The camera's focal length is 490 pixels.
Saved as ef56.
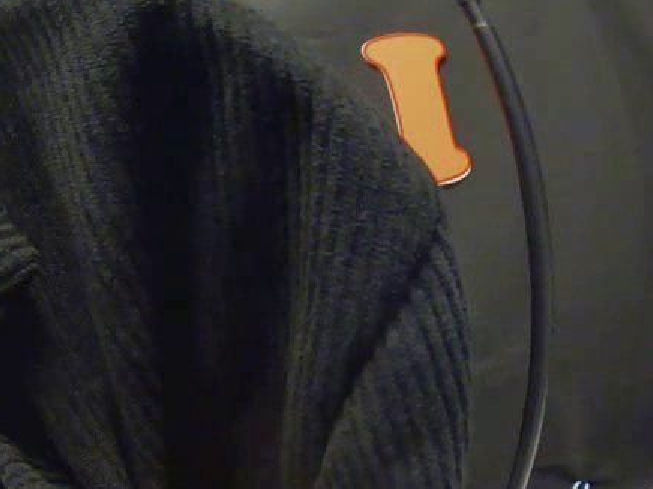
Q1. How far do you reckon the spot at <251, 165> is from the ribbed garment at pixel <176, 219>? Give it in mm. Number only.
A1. 21

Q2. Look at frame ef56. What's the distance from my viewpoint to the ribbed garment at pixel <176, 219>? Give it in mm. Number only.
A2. 101

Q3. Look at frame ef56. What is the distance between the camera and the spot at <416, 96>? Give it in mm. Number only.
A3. 930

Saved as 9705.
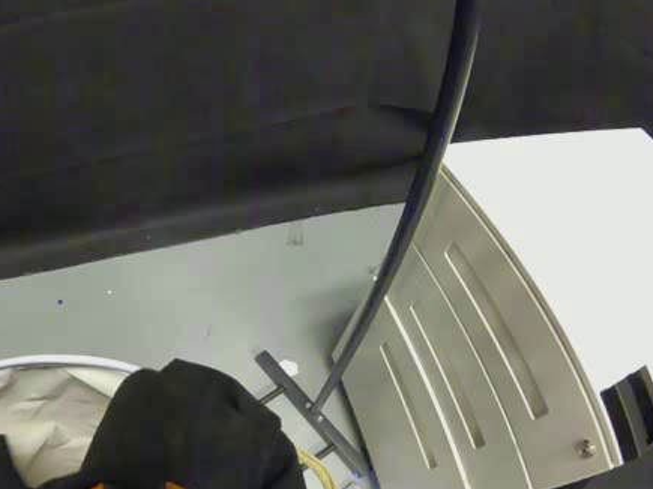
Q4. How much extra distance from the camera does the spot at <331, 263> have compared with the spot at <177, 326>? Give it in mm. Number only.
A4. 236

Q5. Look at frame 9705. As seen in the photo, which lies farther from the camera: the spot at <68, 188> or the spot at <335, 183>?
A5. spot at <335, 183>

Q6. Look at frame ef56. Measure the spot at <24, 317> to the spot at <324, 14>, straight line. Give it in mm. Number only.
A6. 943

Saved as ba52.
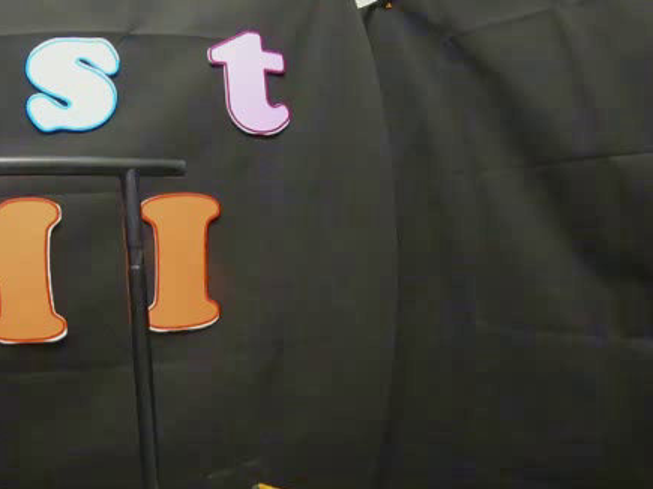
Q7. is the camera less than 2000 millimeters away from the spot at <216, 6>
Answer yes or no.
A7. yes

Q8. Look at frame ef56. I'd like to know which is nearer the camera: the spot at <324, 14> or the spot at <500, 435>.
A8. spot at <324, 14>

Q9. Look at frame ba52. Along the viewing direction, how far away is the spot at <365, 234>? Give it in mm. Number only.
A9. 1388

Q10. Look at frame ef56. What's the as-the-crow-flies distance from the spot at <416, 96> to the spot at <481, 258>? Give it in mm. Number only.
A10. 385

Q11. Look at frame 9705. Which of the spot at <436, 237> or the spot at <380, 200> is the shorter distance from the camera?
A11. spot at <436, 237>

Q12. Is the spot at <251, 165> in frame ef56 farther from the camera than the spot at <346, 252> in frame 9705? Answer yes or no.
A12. no

